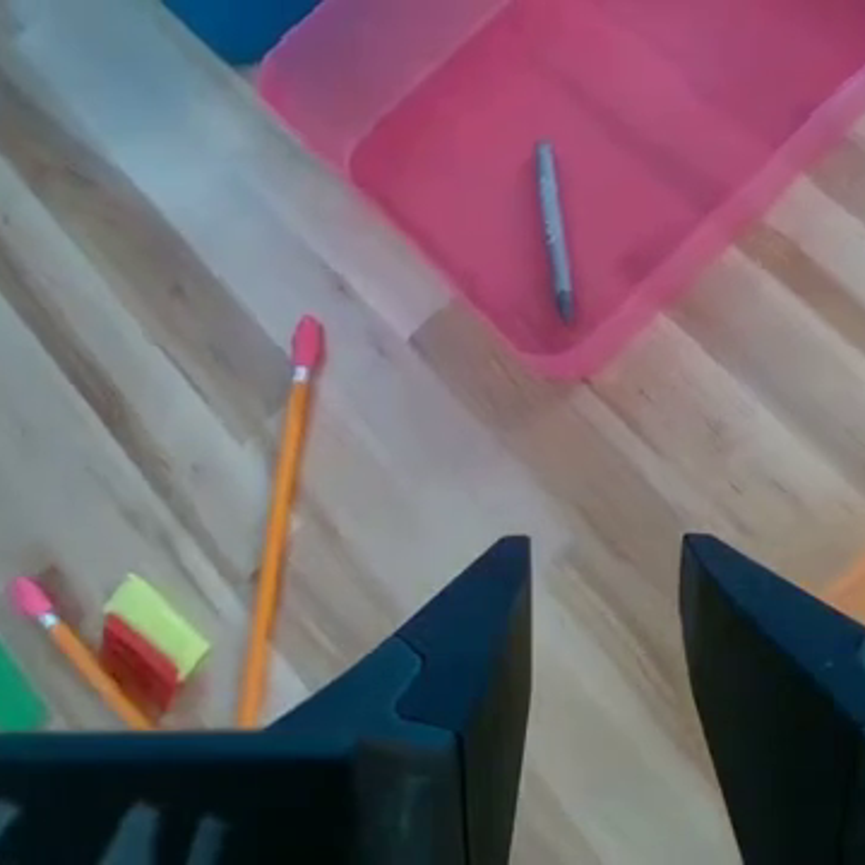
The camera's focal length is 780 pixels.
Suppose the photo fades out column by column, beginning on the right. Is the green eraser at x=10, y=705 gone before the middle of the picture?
no
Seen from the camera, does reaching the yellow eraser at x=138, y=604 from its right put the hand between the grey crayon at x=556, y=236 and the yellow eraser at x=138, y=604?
yes
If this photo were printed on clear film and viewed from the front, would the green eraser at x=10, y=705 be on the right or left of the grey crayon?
left
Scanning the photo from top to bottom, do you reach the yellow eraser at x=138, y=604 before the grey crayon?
no
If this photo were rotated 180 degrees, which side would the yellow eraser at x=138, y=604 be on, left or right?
right
